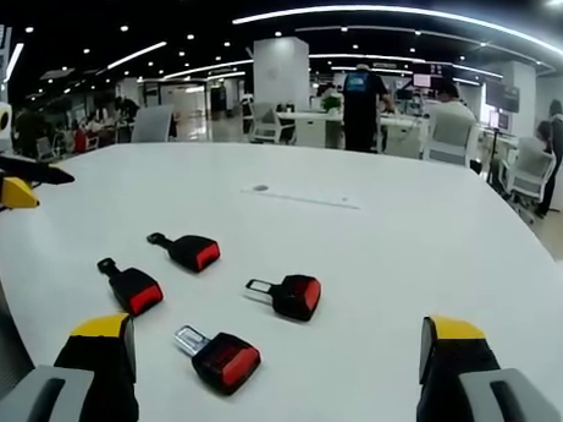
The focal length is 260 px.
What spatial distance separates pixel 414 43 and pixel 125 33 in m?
6.58

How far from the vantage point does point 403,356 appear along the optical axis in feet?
0.70

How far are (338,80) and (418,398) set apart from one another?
6.67 metres

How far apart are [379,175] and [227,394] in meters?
0.76

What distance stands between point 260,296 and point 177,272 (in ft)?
0.44

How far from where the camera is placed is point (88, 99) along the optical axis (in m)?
5.13

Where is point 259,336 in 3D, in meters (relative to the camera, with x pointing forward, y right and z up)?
(0.251, -0.022, -0.133)

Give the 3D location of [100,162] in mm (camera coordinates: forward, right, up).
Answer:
(1239, -1064, 288)

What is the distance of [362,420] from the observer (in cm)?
15.6

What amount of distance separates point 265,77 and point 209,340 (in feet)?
18.25

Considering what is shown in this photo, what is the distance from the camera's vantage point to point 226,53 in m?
5.69

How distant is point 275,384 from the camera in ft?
0.64

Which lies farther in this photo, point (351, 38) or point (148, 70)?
point (148, 70)

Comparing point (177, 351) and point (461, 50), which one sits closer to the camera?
point (177, 351)

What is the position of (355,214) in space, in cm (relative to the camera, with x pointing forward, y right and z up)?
(52.6, 15.6, -0.8)

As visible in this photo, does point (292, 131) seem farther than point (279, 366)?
Yes

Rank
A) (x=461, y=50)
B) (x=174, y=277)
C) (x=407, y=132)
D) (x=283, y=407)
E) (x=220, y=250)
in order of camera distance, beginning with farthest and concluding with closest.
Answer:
(x=461, y=50), (x=407, y=132), (x=220, y=250), (x=174, y=277), (x=283, y=407)

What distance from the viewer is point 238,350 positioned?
0.20m

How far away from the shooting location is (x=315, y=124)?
3.20 m

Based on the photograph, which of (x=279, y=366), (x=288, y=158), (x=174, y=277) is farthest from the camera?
(x=288, y=158)

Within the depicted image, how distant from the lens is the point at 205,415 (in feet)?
0.53

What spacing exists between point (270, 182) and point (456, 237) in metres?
0.50

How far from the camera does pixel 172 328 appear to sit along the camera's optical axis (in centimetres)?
25.3
